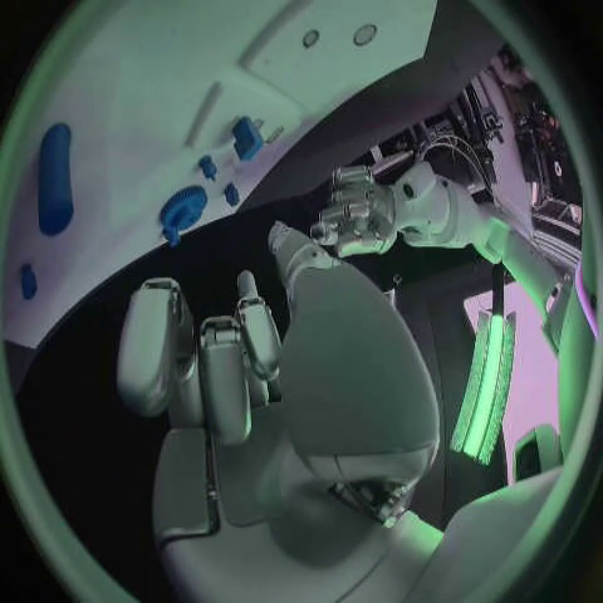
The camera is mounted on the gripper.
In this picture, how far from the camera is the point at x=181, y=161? about 4.2 in
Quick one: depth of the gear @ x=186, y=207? about 6.0 in
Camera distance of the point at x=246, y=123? about 4.0 in
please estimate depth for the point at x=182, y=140 about 3.4 in
